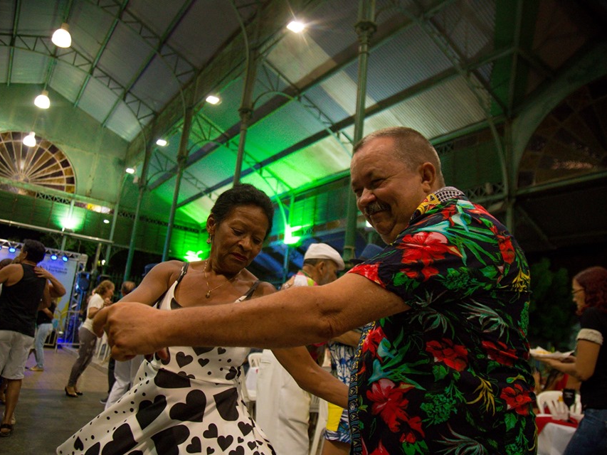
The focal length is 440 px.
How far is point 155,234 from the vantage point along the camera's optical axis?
22.2 meters

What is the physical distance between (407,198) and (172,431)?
3.49 ft

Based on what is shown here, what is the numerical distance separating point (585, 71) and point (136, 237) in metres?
19.1

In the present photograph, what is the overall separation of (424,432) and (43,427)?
488 centimetres

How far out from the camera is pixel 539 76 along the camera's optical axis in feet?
34.3

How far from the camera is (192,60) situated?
15403 mm

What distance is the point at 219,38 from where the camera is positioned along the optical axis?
14.2 m

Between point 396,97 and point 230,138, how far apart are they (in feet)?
23.7

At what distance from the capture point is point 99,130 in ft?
71.1

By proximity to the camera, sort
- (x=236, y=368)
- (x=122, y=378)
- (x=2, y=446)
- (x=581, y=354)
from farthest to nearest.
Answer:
(x=122, y=378)
(x=2, y=446)
(x=581, y=354)
(x=236, y=368)

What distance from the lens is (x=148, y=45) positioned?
15271 millimetres

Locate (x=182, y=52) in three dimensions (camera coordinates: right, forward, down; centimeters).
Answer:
(-419, 1516, -607)

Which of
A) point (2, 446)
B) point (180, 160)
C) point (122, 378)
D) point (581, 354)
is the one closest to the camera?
point (581, 354)

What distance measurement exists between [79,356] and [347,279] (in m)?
6.72

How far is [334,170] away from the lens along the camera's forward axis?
15.9 m

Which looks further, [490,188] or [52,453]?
[490,188]

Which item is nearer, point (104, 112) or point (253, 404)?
point (253, 404)

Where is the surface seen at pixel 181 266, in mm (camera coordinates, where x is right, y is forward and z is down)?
(-531, 1899, 169)

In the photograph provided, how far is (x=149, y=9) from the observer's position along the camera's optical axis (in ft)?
45.4

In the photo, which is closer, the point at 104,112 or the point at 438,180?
the point at 438,180

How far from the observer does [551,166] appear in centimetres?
1030

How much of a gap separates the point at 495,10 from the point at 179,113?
11.6 meters

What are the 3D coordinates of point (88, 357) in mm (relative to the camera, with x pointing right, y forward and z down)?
(-3193, 6519, 1942)
